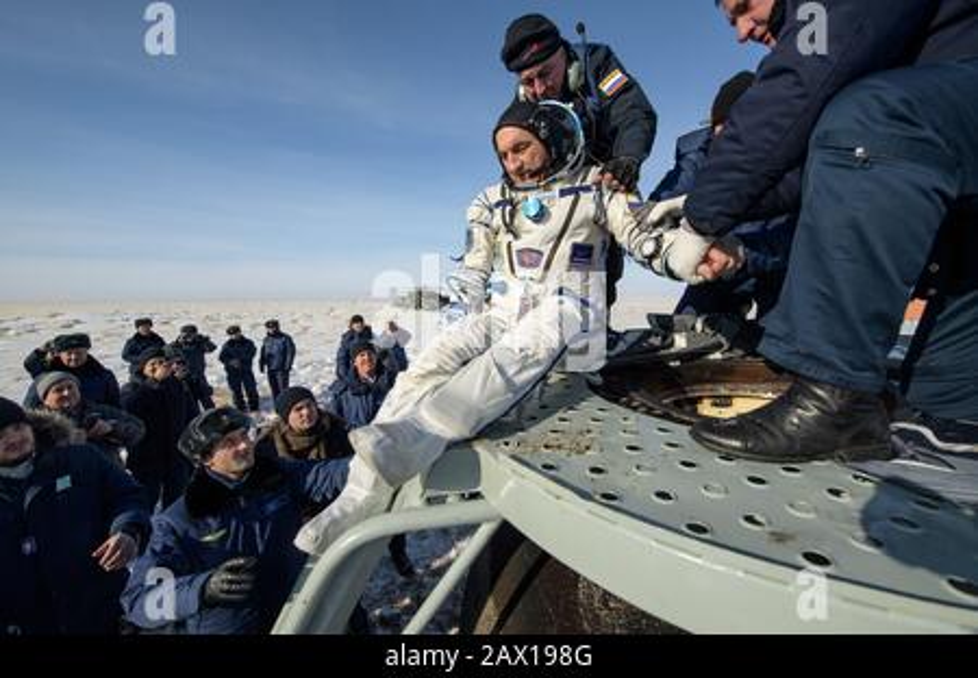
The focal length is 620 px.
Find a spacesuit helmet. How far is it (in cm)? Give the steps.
Position in the image: (548, 133)
Edge pixels: (513, 103), (583, 161)
Apparent size = √((583 - 513)² + (161 - 103)²) = 91 px
Real size ≈ 25.8 cm
Depth = focal length · real size / apparent size = 620 · 25.8 / 91 = 175.8 cm
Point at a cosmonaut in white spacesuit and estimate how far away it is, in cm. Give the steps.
Position in the image: (518, 316)
Edge pixels: (322, 550), (596, 172)
Apparent size = √((596 - 322)² + (550 - 172)²) = 467 px
Real size ≈ 126.2 cm
Depth = focal length · real size / apparent size = 620 · 126.2 / 467 = 167.5 cm
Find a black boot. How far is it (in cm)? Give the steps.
Position in the image: (805, 427)
Edge pixels: (690, 433), (887, 420)
Apparent size = √((887 - 690)² + (433 - 420)²) = 197 px
Real size ≈ 32.4 cm
Depth = focal length · real size / apparent size = 620 · 32.4 / 197 = 102.0 cm
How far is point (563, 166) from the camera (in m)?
1.811
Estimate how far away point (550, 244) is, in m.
1.814
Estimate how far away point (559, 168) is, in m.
1.812
